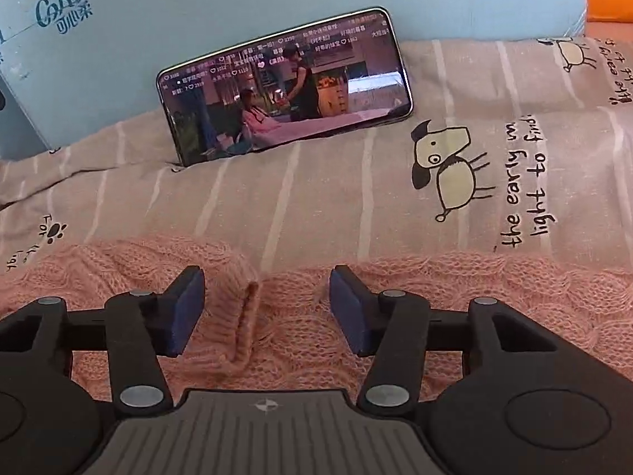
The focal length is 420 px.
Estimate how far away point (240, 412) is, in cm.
5.3
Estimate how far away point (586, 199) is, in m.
0.153
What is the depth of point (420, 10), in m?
0.256
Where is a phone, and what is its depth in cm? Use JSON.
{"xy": [327, 76], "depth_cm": 26.5}
